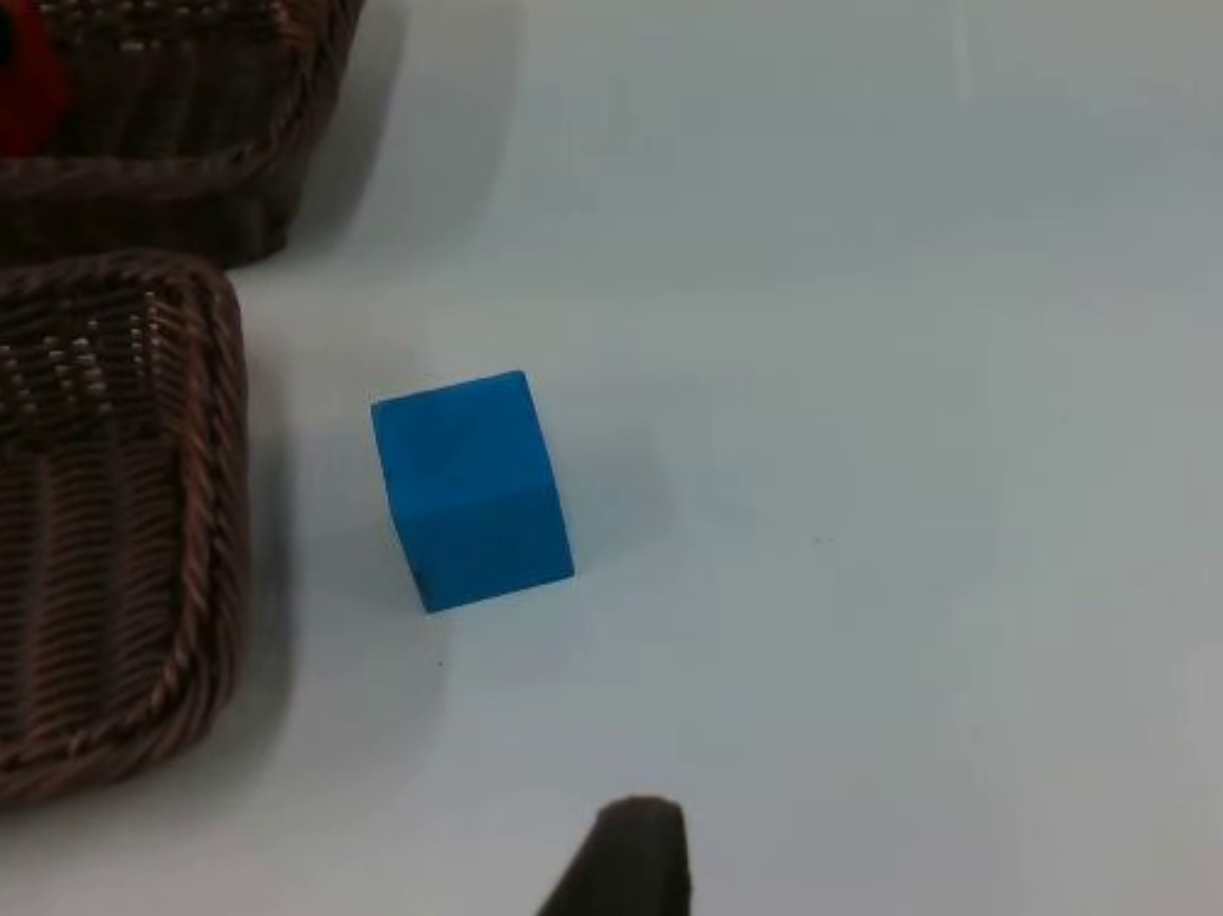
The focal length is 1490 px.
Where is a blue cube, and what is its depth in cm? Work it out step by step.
Pixel: (465, 460)
Edge pixels: (445, 388), (496, 593)
Size in pixels = sqrt((496 - 445)^2 + (593 - 388)^2) = 211 px
Real size: about 6.6 cm
Depth = focal length * real size / size in pixels = 1490 * 6.6 / 211 = 46.6 cm
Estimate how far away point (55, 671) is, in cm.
44.6
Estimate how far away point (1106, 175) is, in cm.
60.0
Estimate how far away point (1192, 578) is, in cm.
47.1
